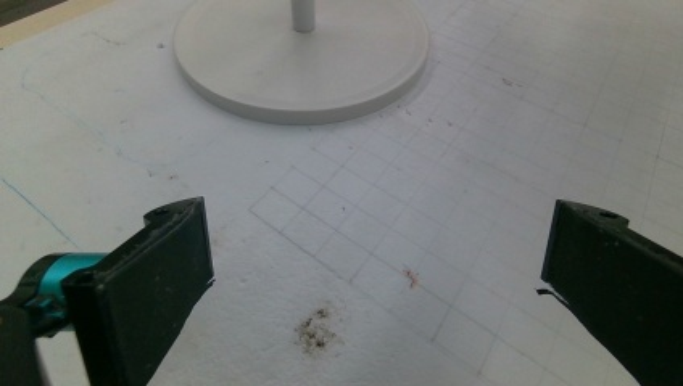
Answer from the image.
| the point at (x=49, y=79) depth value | 26.1cm |
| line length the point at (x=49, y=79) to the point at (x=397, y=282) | 29.2cm |
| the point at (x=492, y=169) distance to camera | 22.5cm |
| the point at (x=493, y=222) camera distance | 20.2cm |
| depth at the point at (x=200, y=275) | 9.2cm |
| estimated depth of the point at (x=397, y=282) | 17.9cm |
